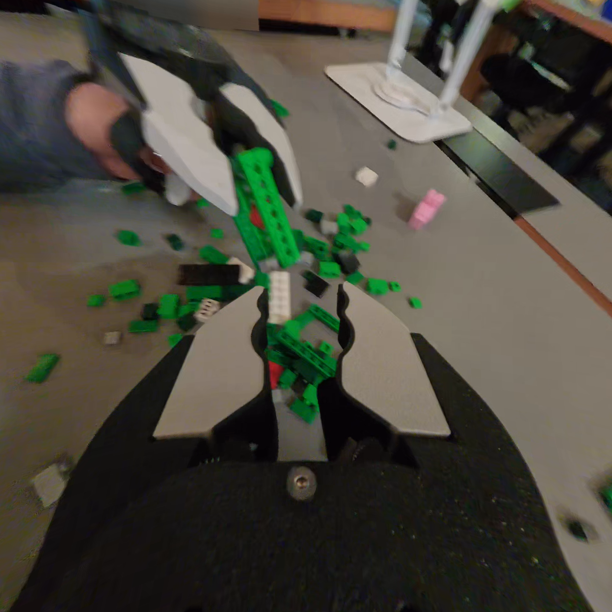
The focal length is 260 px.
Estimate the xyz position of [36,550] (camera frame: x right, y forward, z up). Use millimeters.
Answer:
(-125, 119, -113)

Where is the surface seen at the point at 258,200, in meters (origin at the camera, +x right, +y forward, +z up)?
(-0.025, 0.135, 0.055)

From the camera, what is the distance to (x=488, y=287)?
0.25 m

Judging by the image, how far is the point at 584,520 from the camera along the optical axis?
163 millimetres

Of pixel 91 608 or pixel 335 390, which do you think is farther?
pixel 335 390

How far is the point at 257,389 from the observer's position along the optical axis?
0.07 meters

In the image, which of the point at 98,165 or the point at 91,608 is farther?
the point at 98,165

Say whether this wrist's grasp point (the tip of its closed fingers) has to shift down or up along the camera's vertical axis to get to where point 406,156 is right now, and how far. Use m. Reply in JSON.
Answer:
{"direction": "up", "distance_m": 0.193}

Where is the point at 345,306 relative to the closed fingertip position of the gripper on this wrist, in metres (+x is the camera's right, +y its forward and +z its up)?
(0.018, -0.033, -0.009)

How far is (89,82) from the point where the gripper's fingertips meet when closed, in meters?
0.20

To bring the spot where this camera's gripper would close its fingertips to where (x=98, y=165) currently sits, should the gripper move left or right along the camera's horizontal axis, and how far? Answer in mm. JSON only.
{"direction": "left", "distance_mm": 151}

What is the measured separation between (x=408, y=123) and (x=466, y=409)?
1.502 ft

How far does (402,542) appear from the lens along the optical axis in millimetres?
43

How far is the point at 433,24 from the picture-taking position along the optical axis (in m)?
1.50

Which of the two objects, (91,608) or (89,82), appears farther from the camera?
(89,82)

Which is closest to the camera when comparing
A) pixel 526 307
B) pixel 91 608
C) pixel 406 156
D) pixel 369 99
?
pixel 91 608

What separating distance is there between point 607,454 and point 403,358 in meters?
0.24

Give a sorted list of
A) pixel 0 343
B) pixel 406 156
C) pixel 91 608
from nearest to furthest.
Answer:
pixel 91 608 < pixel 0 343 < pixel 406 156

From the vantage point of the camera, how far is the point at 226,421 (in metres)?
0.07

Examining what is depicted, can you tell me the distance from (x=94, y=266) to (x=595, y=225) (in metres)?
0.57

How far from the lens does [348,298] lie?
113 mm

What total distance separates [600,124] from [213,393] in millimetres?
2388

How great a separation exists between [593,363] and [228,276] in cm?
32.6

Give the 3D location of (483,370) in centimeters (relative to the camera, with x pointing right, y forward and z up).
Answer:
(14.3, 20.7, -5.2)

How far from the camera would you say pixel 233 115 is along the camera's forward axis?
5.99 inches

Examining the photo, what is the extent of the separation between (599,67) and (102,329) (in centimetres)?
203.4

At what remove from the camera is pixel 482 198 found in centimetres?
33.0
